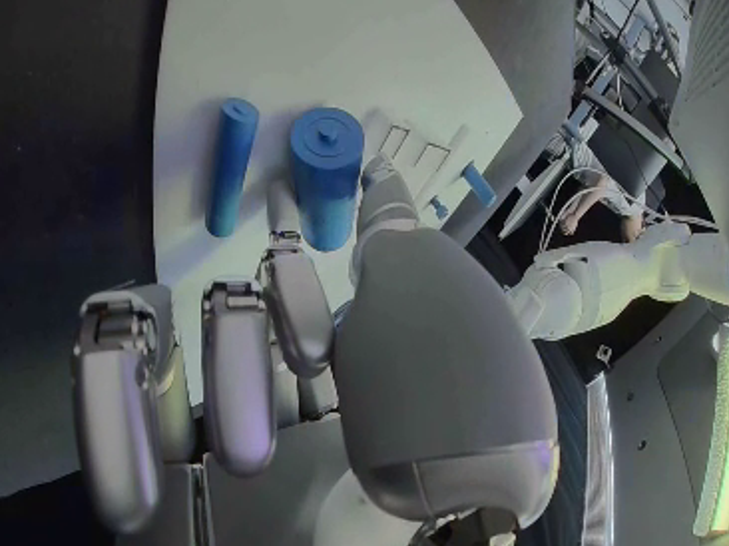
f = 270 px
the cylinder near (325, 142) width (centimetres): 3
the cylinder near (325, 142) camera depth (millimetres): 109
